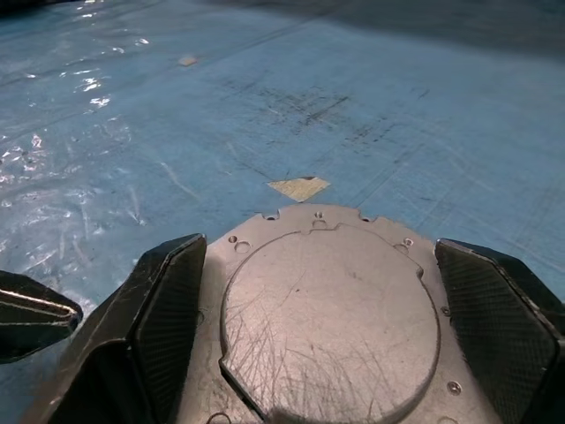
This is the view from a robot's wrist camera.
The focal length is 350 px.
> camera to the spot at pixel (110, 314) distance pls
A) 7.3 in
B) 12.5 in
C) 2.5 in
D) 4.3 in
C) 2.5 in
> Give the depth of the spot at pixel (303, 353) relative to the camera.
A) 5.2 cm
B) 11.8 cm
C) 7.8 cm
C) 7.8 cm
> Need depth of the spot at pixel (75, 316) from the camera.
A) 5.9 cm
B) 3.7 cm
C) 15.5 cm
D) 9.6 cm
D) 9.6 cm
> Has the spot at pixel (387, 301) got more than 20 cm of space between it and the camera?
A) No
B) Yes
A) No
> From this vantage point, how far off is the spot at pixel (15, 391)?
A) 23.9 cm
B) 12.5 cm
B) 12.5 cm
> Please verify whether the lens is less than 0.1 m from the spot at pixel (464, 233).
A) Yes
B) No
B) No
